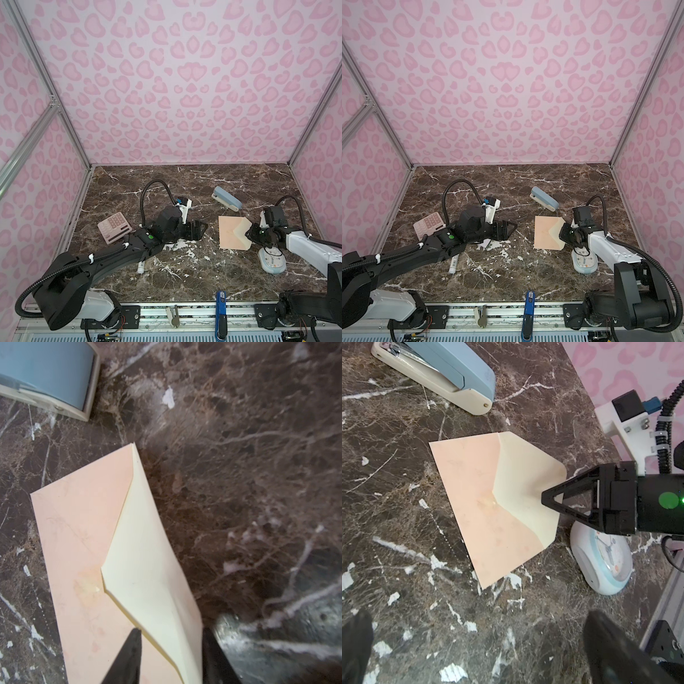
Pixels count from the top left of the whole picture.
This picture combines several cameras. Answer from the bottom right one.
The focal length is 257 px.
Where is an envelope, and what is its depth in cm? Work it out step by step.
Pixel: (478, 503)
Opposite edges: (488, 433), (533, 556)
Apparent size = √((533 − 488)² + (556 − 433)²) = 131 px
Physical size ≈ 16.2 cm
Distance from the camera = focal length × physical size ÷ apparent size = 257 × 16.2 ÷ 131 = 31.8 cm
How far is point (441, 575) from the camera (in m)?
0.249
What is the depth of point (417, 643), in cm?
21.8
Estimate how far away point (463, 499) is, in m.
0.292
